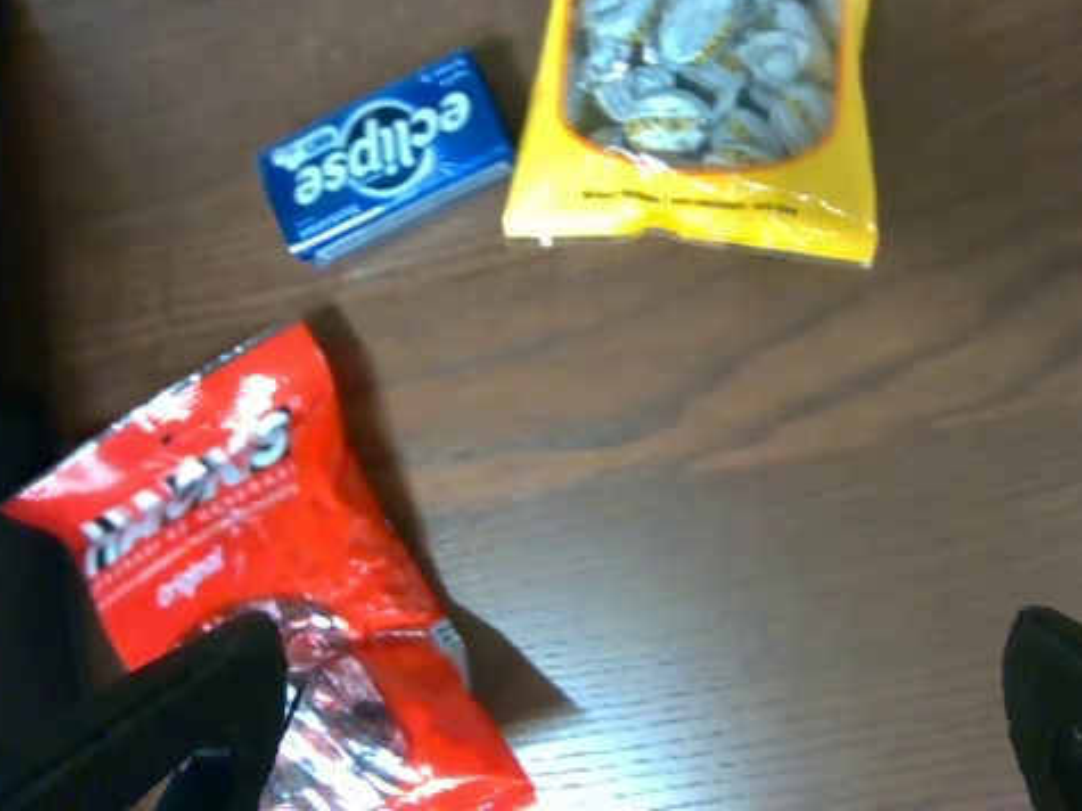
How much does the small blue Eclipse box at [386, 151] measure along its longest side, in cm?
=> 7.7 centimeters
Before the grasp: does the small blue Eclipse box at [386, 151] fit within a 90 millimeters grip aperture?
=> yep
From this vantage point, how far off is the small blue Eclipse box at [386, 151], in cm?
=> 22.6 centimeters
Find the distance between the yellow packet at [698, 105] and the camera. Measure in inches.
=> 8.4 inches
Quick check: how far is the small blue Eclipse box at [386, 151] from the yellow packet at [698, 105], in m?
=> 0.096 meters
